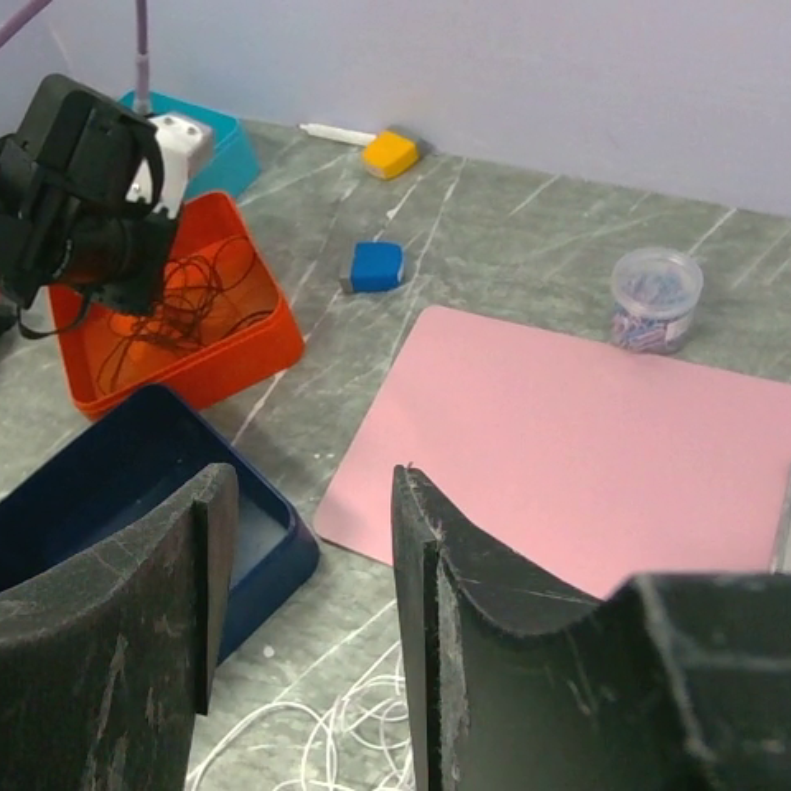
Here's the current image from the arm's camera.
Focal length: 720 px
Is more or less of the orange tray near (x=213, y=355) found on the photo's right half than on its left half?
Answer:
Less
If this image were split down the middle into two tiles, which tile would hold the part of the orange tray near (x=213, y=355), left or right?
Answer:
Left
